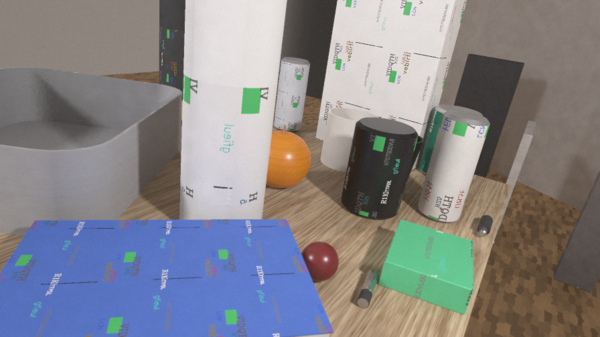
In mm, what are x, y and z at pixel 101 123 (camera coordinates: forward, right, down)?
(644, -316, -72)

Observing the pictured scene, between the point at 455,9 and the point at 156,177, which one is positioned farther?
the point at 455,9

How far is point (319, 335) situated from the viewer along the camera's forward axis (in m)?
0.27

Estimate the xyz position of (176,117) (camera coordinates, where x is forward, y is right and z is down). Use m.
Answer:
(0.573, -0.175, -0.073)

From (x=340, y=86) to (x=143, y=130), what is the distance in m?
0.37

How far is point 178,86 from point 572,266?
2.23 metres

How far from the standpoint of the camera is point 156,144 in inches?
19.83

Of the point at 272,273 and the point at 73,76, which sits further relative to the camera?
the point at 73,76

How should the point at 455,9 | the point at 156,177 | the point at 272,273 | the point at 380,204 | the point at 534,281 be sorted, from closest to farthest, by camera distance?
the point at 272,273 → the point at 380,204 → the point at 156,177 → the point at 455,9 → the point at 534,281

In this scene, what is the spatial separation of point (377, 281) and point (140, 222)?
8.75 inches

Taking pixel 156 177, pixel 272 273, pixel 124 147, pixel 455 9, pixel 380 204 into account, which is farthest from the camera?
pixel 455 9

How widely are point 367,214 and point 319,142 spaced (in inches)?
11.17

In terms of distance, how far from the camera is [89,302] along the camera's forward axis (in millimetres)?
265

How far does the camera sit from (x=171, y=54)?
74.8 cm

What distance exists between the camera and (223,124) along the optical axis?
357 millimetres

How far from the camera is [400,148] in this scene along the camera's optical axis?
1.484 ft

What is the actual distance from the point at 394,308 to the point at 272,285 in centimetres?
11.3

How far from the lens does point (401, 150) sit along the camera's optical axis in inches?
17.86

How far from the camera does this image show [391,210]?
48.6cm

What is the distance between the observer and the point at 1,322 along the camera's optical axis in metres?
0.24

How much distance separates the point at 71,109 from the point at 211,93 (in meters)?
0.41

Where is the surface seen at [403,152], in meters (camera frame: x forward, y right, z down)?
(0.456, 0.117, -0.018)

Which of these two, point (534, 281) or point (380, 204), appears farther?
point (534, 281)
